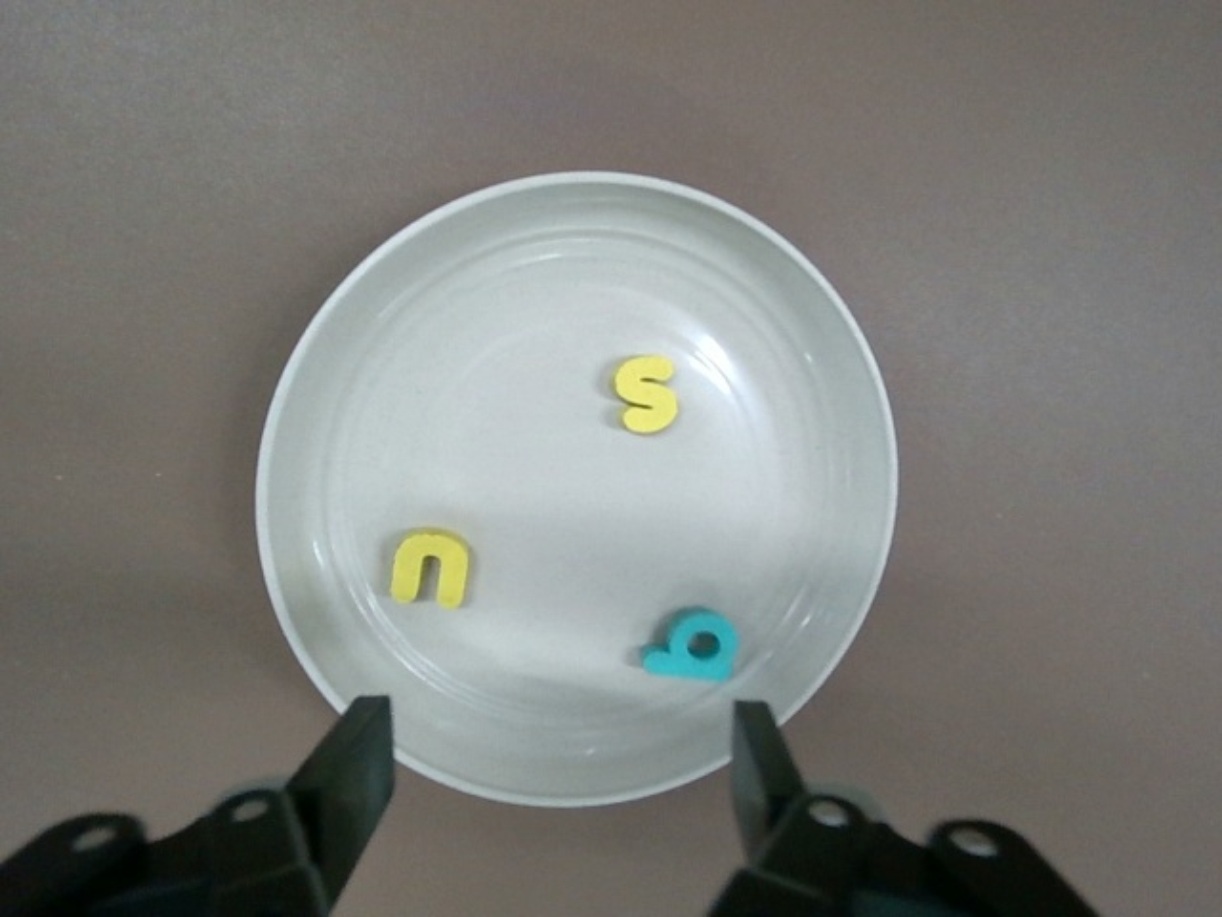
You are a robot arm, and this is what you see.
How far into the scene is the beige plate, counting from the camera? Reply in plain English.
The camera is 0.23 metres from the beige plate.
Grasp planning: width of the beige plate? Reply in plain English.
About 0.20 metres.
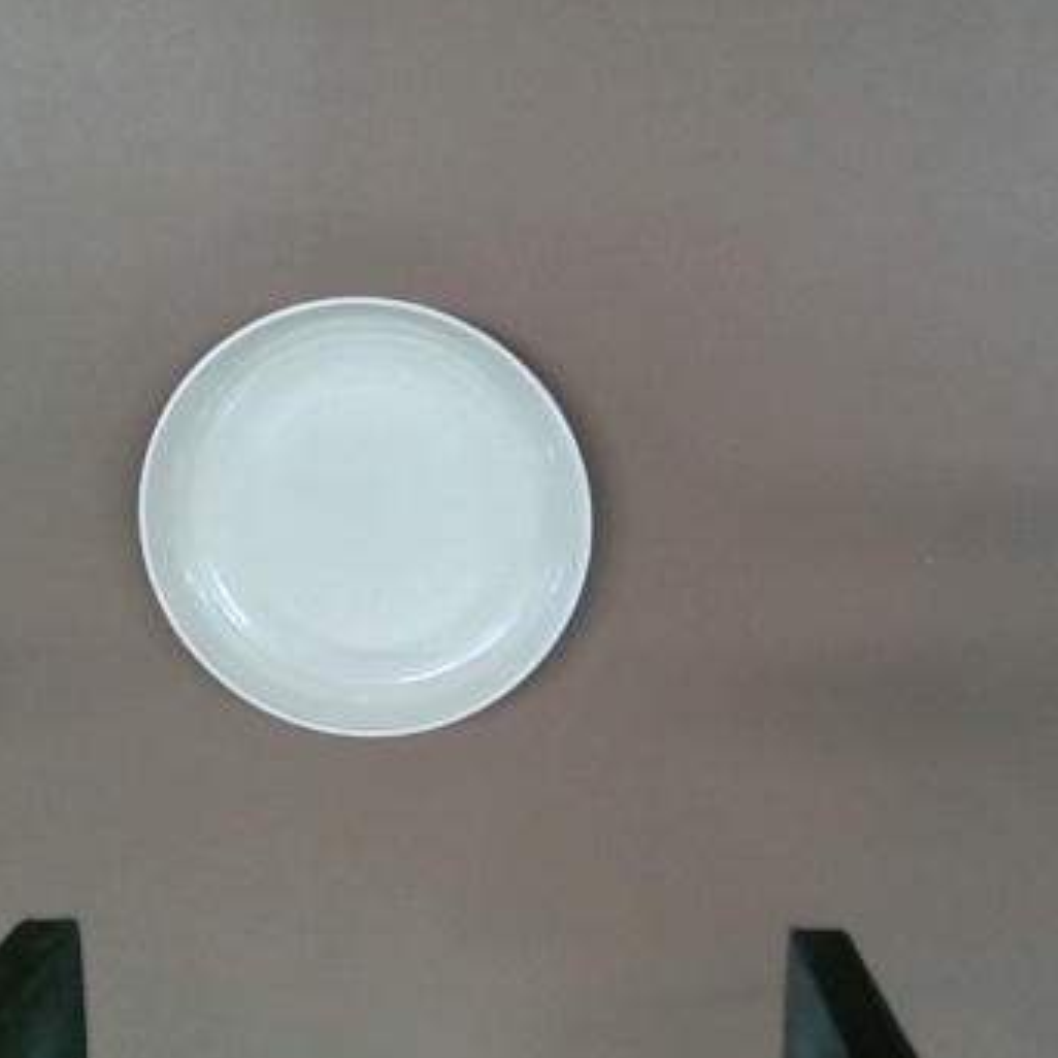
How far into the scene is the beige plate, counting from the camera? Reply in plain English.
The camera is 0.54 metres from the beige plate.
